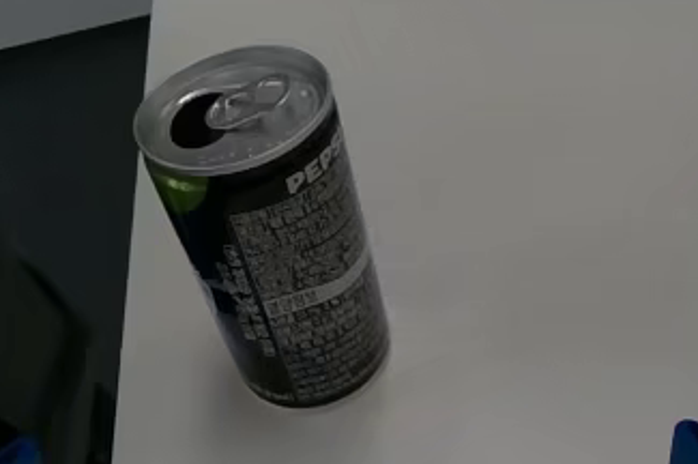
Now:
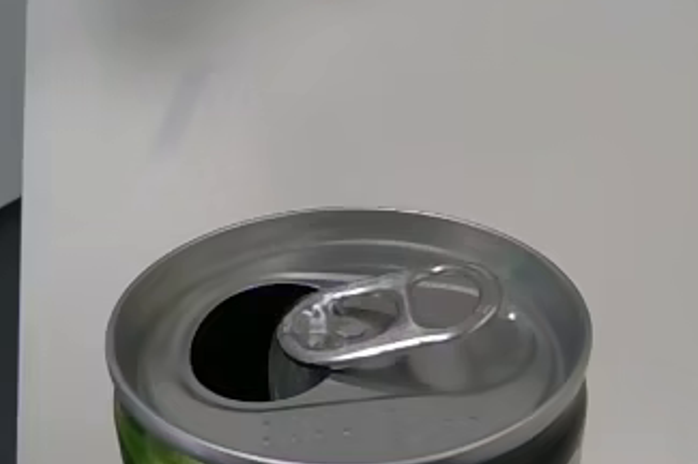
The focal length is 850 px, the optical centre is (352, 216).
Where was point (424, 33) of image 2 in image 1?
out of view
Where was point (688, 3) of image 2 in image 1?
out of view
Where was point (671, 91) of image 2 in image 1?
out of view
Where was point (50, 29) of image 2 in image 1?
out of view
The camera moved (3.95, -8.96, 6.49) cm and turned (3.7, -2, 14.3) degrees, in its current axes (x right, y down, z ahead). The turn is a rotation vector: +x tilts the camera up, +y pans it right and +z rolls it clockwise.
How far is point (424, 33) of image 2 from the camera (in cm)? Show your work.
Match in image 1: out of view, so can't triangulate
Depth by eye ≈ 45.1 cm
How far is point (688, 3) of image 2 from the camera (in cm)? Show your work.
Match in image 1: out of view, so can't triangulate
Depth by eye ≈ 38.7 cm
